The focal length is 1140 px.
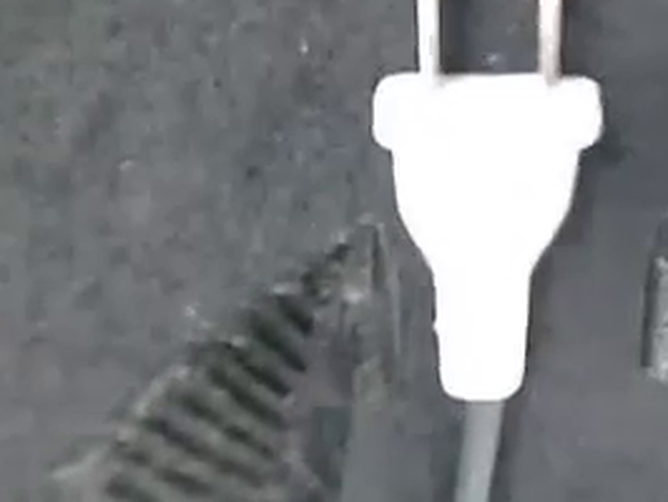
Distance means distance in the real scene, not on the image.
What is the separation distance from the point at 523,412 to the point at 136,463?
0.063 meters

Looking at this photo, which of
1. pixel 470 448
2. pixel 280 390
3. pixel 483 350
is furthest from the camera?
pixel 470 448

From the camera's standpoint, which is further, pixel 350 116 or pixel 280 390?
pixel 350 116

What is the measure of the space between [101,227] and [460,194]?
45mm

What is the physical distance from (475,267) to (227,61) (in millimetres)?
36

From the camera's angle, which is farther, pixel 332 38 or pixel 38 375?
pixel 38 375

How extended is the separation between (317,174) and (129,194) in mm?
22

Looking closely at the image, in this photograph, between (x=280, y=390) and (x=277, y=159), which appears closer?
(x=280, y=390)

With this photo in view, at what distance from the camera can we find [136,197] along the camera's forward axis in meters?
0.137

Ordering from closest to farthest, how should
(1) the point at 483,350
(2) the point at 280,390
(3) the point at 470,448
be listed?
(2) the point at 280,390
(1) the point at 483,350
(3) the point at 470,448

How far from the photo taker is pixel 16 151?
136 millimetres

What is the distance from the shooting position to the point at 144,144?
0.438 ft

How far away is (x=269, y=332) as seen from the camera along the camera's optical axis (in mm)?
110

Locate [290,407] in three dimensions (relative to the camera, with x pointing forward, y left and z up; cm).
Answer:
(10.1, 0.4, -1.3)

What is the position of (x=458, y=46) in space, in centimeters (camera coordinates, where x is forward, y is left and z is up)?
(12.5, -1.4, 2.3)

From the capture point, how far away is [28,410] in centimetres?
15.2

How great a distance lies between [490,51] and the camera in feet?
0.408

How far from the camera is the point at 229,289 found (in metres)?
0.141

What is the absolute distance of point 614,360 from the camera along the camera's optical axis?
0.141 metres

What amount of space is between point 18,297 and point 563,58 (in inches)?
2.78

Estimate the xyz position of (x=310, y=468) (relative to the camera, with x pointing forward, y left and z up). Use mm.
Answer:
(99, 2, -18)

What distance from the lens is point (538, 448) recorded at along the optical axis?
0.484 ft

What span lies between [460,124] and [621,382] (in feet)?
0.151
